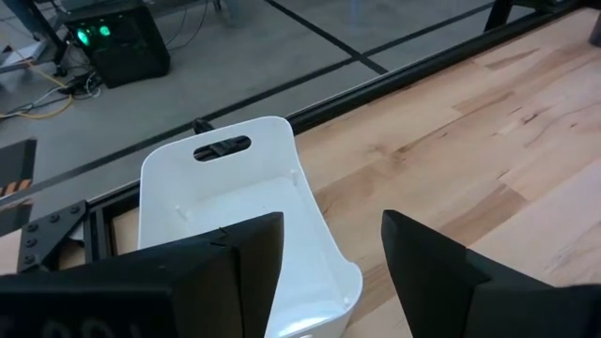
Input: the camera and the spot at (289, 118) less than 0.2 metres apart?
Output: no
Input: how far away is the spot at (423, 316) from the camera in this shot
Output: 0.076 metres
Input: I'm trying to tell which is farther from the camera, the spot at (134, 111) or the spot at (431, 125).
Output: the spot at (134, 111)
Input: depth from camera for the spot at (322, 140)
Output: 0.395 metres
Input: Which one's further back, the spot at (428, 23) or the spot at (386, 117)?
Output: the spot at (428, 23)
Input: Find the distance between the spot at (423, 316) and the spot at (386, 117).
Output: 0.361 metres
